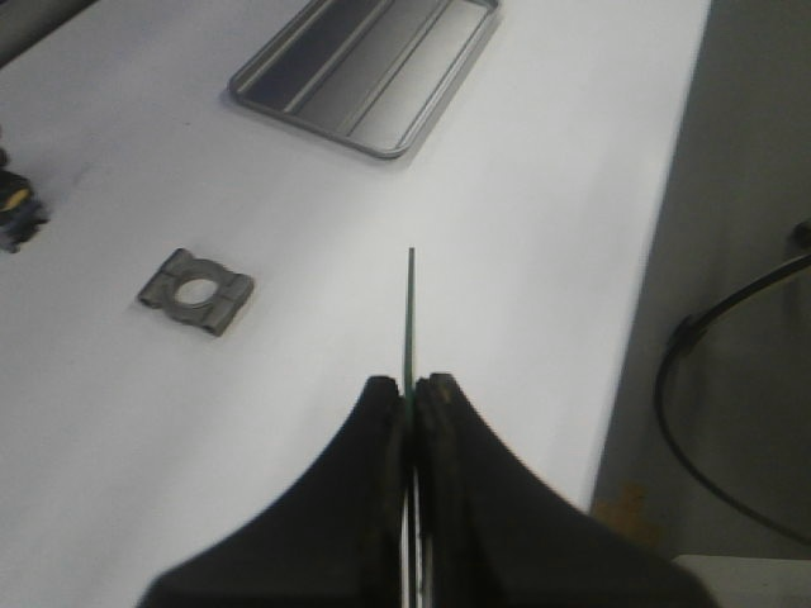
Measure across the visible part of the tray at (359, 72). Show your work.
True size ≈ 17.9 cm
Opposite edges: (232, 79), (459, 79)
Size in the image = 459 − 232 = 227 px
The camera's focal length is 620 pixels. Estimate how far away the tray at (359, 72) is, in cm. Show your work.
Depth = focal length × true size / size in the image = 620 × 17.9 / 227 = 48.9 cm
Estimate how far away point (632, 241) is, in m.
0.423
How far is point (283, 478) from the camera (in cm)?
30.9
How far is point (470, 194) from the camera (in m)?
0.436
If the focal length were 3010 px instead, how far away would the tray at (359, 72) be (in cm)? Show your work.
Depth = focal length × true size / size in the image = 3010 × 17.9 / 227 = 237.4 cm
